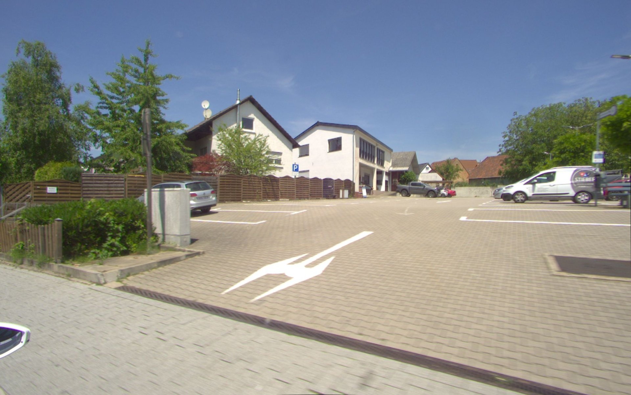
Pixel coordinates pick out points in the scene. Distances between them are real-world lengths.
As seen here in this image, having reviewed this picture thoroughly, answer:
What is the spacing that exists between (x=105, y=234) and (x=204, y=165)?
17.3 meters

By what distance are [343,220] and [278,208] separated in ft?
15.8

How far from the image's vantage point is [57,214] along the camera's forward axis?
267 inches

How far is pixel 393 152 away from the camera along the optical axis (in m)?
55.8

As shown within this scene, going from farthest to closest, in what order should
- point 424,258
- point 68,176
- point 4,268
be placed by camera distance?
point 68,176 → point 4,268 → point 424,258

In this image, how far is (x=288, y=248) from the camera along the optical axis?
23.5 ft

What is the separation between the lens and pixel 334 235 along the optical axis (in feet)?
27.5

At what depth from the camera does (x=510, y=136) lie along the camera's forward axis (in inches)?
2291

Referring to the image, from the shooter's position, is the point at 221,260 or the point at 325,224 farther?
the point at 325,224

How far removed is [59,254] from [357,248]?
595 centimetres

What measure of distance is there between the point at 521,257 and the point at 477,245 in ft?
3.42

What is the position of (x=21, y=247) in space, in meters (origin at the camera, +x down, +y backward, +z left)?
(0.95, -7.39, 6.74)

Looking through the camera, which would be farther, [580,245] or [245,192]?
[245,192]

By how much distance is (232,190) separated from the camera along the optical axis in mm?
21202

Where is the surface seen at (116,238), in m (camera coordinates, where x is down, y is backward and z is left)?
(0.74, -7.08, 4.37)

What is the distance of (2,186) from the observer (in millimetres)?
13485

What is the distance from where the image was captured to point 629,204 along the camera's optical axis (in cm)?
1090

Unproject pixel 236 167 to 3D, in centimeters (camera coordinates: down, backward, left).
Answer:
(-247, -2287, 561)

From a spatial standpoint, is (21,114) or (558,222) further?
(21,114)

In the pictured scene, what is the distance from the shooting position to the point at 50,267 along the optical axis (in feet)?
21.2

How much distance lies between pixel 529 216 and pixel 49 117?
2449 cm

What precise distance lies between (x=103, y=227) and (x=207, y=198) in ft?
21.3

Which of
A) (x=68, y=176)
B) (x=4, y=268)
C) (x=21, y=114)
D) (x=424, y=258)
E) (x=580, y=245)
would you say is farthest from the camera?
(x=21, y=114)
